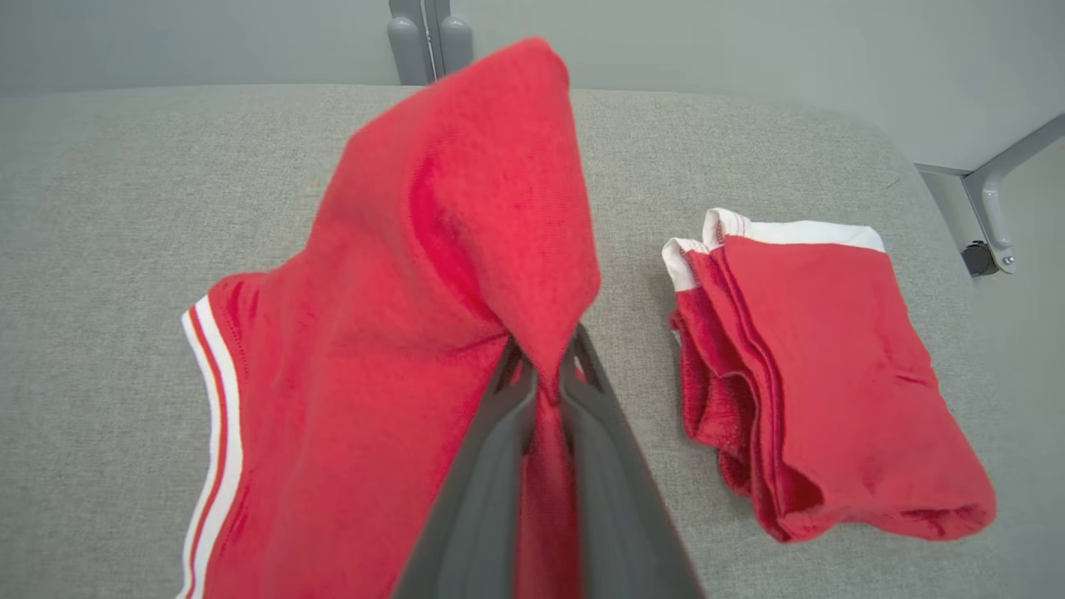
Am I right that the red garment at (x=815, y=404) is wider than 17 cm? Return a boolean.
False
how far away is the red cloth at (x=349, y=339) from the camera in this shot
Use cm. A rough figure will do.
Somewhere near 12 cm.
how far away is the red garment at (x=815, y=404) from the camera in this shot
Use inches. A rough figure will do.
7 in from the camera.
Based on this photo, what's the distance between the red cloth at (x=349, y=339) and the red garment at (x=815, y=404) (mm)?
Estimated: 184 mm.
